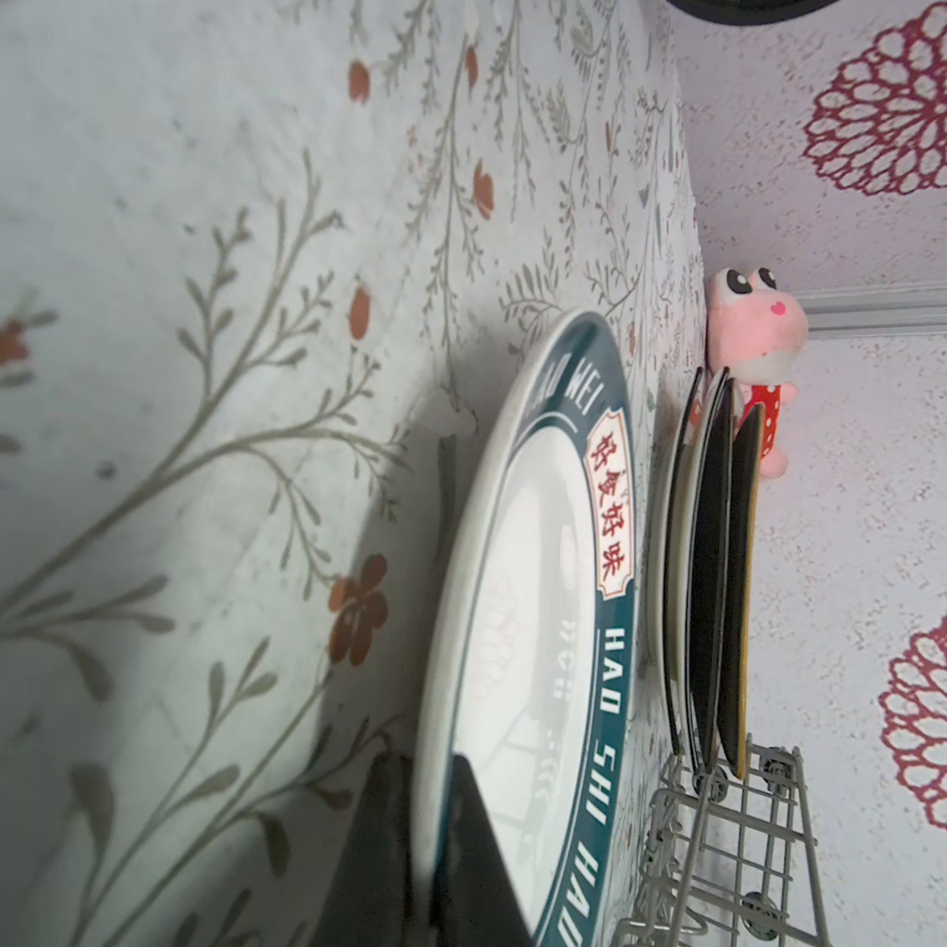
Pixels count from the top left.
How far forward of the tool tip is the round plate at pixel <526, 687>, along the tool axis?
0.056 m
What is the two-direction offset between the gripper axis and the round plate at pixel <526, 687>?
Right by 0.031 m / down by 0.039 m
